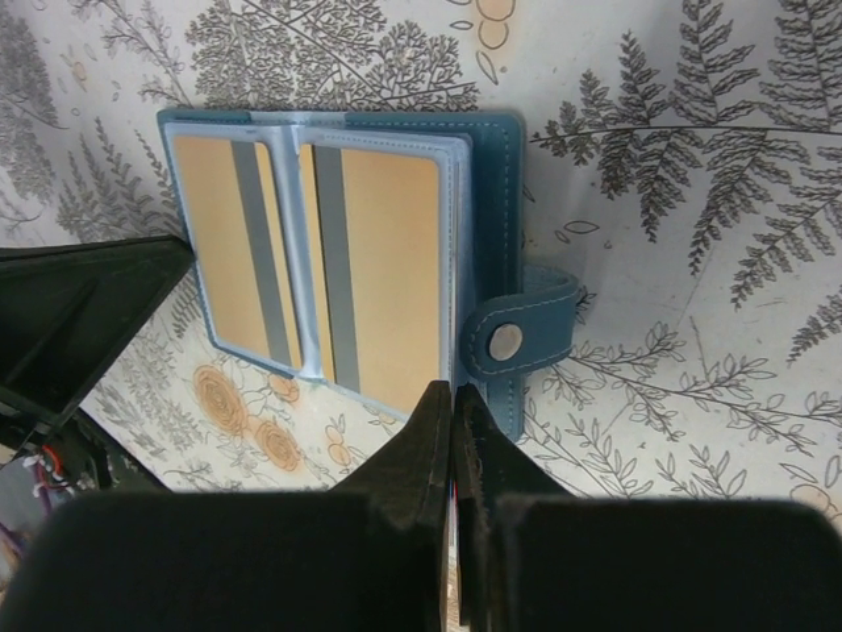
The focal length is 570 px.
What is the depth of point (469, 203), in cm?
15.1
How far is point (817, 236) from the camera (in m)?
0.122
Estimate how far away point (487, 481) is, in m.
0.081
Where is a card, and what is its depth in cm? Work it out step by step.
Pixel: (229, 198)
Endpoints: (218, 139), (258, 356)
Apparent span = √((258 - 218)² + (356 - 139)²) = 221 px
Actual span ≈ 8.5 cm
Depth = focal length × actual span / apparent span = 570 × 8.5 / 221 = 21.9 cm
